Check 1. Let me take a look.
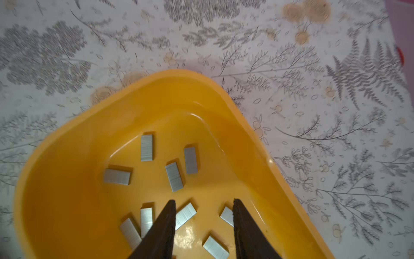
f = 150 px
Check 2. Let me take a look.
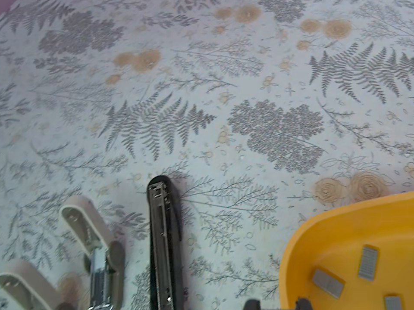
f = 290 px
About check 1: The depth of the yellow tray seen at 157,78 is 111 mm.
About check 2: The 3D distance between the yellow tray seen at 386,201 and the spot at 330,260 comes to 82 mm.
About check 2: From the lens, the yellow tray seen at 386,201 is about 199 mm away.
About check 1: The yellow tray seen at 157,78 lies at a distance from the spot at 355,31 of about 300 mm.
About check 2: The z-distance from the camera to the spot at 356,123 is 311 mm.
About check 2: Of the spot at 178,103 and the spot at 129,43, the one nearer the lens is the spot at 178,103.
